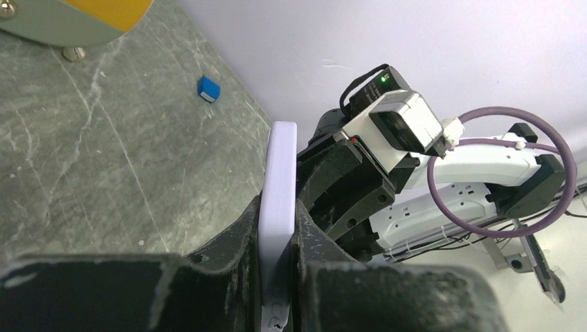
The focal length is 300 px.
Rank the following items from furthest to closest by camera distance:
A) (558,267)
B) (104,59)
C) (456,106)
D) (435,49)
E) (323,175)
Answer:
1. (558,267)
2. (456,106)
3. (435,49)
4. (104,59)
5. (323,175)

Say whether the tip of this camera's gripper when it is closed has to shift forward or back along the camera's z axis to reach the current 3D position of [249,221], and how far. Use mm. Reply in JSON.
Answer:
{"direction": "back", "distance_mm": 42}

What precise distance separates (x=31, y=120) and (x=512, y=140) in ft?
1.978

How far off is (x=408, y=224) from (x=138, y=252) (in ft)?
1.351

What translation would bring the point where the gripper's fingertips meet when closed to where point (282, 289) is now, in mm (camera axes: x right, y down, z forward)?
(4, 1, -105)

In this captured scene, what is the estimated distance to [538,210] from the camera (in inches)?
17.24

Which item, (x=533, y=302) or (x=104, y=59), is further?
(x=533, y=302)

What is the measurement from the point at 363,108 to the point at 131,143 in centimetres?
32.9

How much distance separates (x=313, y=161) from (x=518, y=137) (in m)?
0.335

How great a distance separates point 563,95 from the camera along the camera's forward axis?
2.121ft

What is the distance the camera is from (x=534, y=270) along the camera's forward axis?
0.627 metres

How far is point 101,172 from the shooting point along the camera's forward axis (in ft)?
1.220

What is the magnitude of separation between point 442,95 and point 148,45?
642 millimetres

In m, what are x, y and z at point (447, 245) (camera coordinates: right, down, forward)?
(0.433, 0.218, 0.831)

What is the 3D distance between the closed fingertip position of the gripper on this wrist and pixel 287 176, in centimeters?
3.7

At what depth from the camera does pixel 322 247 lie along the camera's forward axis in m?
0.085

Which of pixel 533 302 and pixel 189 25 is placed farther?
pixel 533 302

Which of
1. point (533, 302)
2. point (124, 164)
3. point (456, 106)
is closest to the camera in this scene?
point (124, 164)

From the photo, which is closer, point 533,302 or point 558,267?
point 558,267

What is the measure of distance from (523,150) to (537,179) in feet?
0.137

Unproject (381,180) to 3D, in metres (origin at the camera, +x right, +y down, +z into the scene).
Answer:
(0.073, 0.011, 0.248)

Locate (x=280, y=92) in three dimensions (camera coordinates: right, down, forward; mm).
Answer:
(-32, -201, 794)

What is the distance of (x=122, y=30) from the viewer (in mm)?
385

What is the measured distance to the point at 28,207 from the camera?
0.974ft

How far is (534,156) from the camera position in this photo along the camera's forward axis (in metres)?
0.390

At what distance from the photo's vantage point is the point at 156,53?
22.26 inches

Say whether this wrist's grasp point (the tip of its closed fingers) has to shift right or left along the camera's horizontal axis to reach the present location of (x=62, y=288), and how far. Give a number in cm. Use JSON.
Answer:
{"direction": "left", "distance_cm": 1.9}
